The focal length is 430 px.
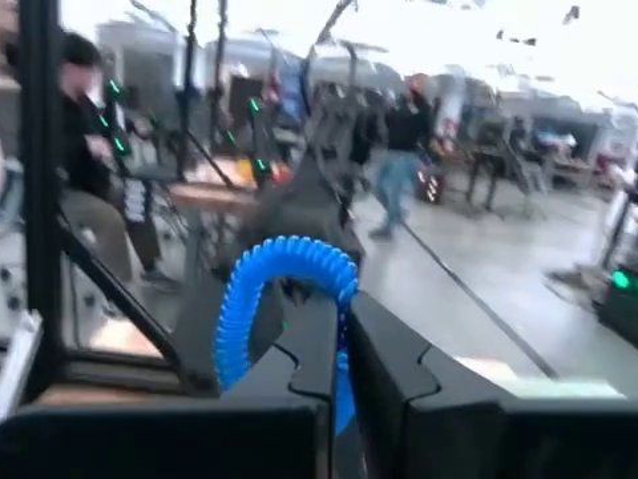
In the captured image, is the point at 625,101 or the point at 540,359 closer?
the point at 540,359

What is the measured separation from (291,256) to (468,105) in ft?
16.875

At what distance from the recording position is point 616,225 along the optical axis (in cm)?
373.1

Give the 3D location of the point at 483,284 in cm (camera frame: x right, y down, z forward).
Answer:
(136.1, 36.9, 364.3)

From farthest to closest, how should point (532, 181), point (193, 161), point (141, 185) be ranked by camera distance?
point (532, 181) → point (193, 161) → point (141, 185)

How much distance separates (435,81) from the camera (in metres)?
4.680

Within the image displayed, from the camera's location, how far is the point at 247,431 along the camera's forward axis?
3.4 centimetres

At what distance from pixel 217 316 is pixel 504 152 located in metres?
5.198

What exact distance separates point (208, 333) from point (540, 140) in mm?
5354

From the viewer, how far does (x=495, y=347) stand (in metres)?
2.664

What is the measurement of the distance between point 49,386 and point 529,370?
2510 mm

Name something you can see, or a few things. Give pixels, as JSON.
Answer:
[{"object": "blue coiled band", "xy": [283, 288]}]

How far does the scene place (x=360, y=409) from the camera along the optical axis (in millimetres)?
88

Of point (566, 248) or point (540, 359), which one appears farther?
point (566, 248)

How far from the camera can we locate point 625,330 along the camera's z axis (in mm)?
3056

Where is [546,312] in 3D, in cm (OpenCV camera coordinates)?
(170.4, 54.2, 328.8)

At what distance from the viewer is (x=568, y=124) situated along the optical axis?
475.0cm

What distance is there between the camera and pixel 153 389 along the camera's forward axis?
1.945 feet
